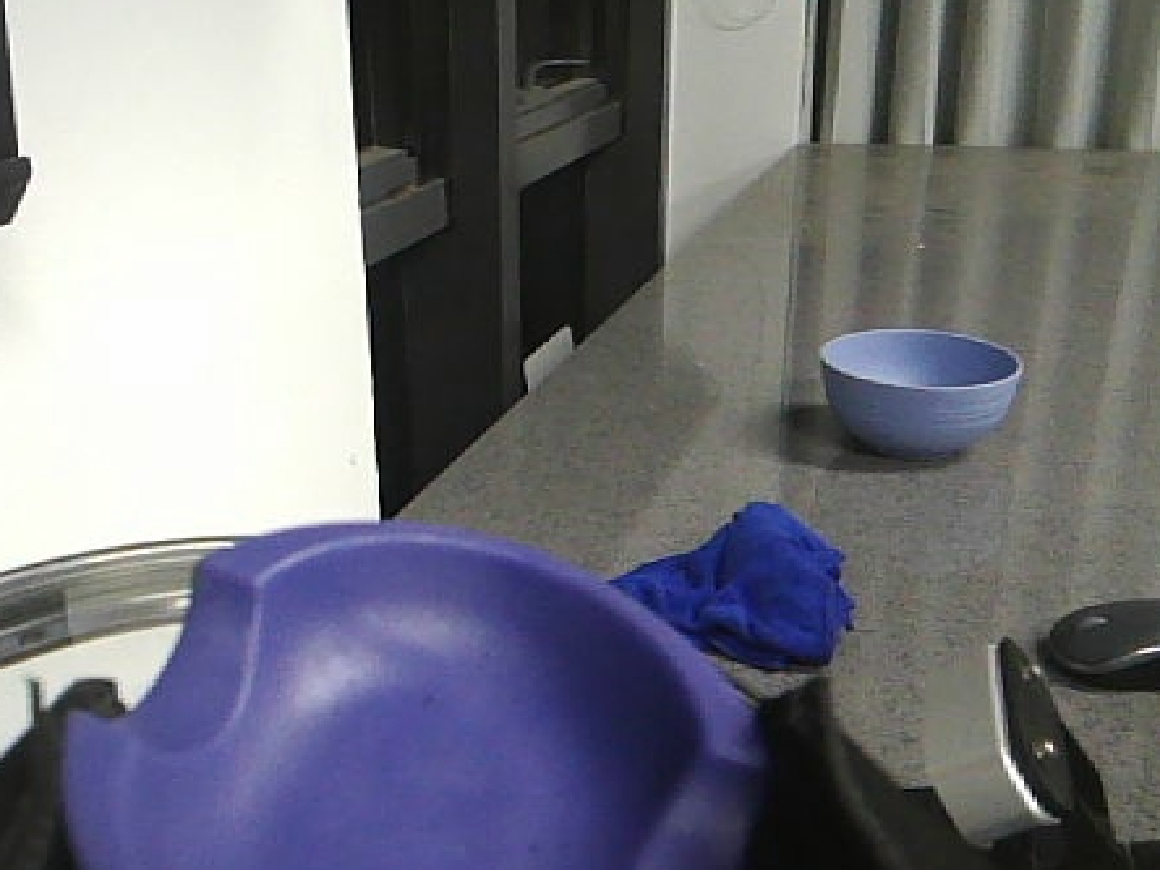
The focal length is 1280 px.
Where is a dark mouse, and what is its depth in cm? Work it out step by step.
Position in the image: (1143, 644)
Edge pixels: (1141, 599), (1141, 691)
Apparent span = 691 - 599 = 92 px
Real span ≈ 5.1 cm
Distance = focal length × real span / apparent span = 1280 × 5.1 / 92 = 71.0 cm
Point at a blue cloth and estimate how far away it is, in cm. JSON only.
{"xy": [745, 589], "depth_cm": 76.7}
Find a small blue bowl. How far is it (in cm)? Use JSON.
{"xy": [918, 393], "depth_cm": 94.8}
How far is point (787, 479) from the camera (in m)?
0.977
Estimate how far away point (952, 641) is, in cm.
75.7
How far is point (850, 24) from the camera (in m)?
2.397
